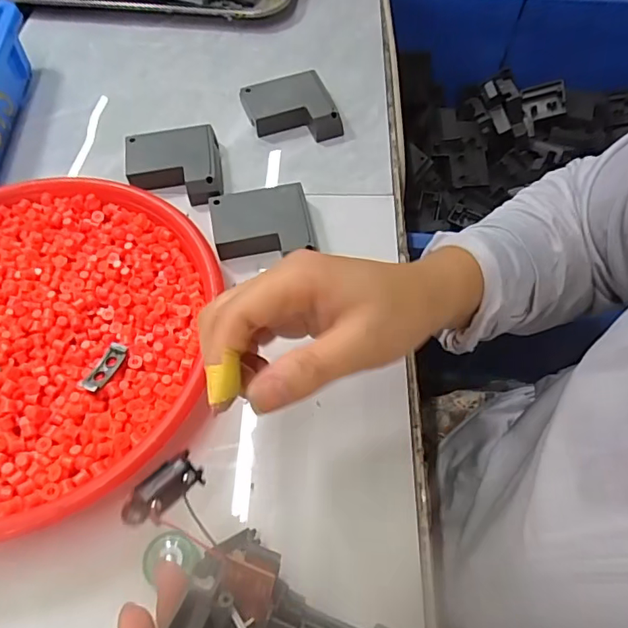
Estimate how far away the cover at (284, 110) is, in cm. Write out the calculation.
Edges: (251, 123), (334, 102)
True size ≈ 7.8 cm
Size in the image = √((334 - 251)² + (123 - 102)²) = 86 px
Focal length ≈ 490 px
Depth = focal length · true size / size in the image = 490 · 7.8 / 86 = 44.4 cm
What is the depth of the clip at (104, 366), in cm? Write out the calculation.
Edges: (124, 345), (87, 391)
True size ≈ 3.7 cm
Size in the image = √((124 - 87)² + (391 - 345)²) = 59 px
Depth = focal length · true size / size in the image = 490 · 3.7 / 59 = 30.7 cm
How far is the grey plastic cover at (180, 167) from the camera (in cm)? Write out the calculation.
Edges: (125, 165), (221, 165)
True size ≈ 8.1 cm
Size in the image = 221 - 125 = 96 px
Depth = focal length · true size / size in the image = 490 · 8.1 / 96 = 41.3 cm
